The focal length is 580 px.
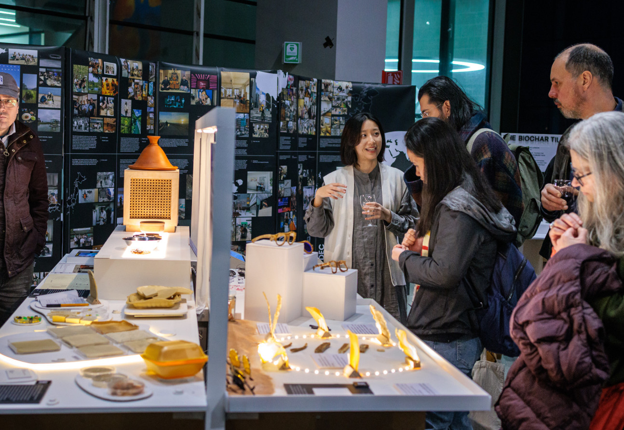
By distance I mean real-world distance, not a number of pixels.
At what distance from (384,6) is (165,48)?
10.5ft

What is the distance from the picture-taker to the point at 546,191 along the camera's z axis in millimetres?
2645

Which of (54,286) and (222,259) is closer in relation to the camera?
(222,259)

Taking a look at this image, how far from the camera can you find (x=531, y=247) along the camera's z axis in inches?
201

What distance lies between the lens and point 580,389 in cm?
153

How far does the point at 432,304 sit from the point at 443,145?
0.63 meters

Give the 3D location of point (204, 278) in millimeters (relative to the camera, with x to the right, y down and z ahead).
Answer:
(-458, 273, 2467)

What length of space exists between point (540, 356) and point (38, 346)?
154 centimetres

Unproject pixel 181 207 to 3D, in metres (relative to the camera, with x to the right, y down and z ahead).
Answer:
(-1.16, -0.07, 5.11)

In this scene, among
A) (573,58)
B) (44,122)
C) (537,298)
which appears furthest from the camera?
(44,122)

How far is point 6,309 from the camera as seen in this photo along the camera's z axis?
340cm

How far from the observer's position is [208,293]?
2.53m

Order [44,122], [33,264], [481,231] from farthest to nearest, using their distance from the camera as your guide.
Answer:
[44,122] → [33,264] → [481,231]

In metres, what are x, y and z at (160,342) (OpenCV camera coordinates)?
(-0.46, 0.39, 1.76)

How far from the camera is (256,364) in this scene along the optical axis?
5.89 feet

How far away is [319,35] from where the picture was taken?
24.8ft

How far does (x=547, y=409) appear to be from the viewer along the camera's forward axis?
5.12ft

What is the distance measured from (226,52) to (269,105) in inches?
166

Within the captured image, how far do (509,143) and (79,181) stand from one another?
4054 mm

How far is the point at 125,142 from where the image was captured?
15.5 feet

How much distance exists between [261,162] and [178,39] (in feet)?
13.1

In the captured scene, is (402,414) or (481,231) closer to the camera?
(402,414)
